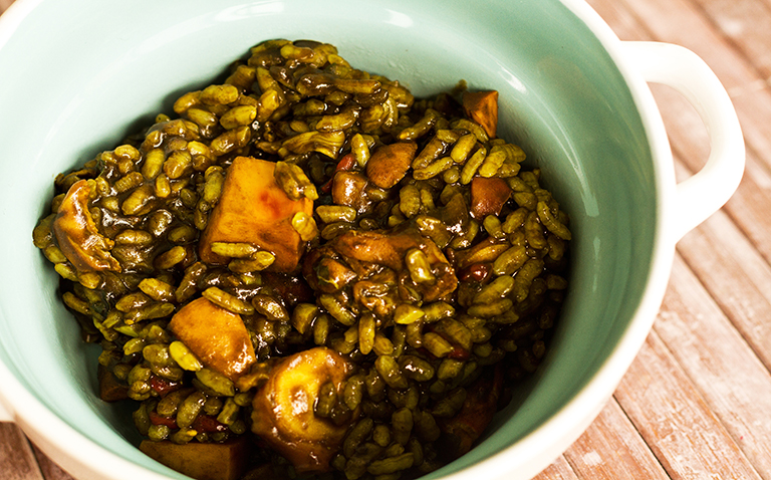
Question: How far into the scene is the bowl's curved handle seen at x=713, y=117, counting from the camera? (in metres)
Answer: 0.175 metres.

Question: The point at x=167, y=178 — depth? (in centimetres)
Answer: 19.0 centimetres.

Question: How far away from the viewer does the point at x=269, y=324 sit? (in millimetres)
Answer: 183 millimetres.

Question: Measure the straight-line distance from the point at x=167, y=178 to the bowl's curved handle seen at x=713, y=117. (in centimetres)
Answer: 10.0 centimetres.

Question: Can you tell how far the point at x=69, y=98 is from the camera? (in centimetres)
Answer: 19.5 centimetres.

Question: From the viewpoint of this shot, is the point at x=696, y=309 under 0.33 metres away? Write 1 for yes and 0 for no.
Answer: 1

